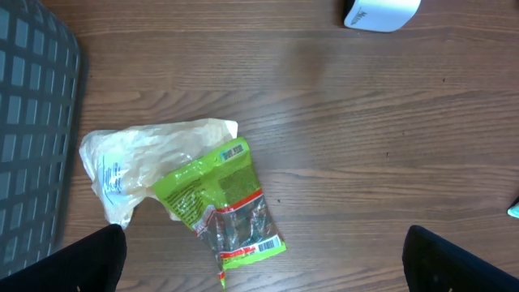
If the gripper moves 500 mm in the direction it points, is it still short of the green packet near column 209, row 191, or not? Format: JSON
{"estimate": false}
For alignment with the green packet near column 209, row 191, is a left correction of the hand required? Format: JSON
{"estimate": true}
